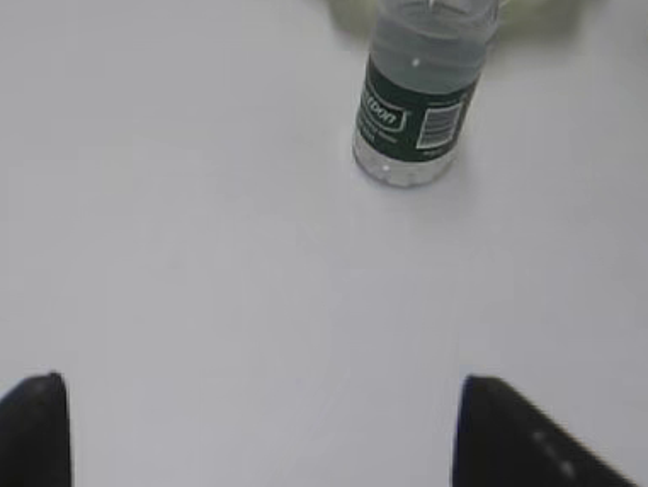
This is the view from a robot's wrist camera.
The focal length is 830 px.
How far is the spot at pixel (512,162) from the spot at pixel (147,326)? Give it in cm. About 23.4 centimetres apart.
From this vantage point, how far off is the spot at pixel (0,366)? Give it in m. 0.391 metres or so.
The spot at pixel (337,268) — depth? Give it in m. Maybe 0.445 metres.
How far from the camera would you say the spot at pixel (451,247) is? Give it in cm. Depth: 46.1 centimetres.
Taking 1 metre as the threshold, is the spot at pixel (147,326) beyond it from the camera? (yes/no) no
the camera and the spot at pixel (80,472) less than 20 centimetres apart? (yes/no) no
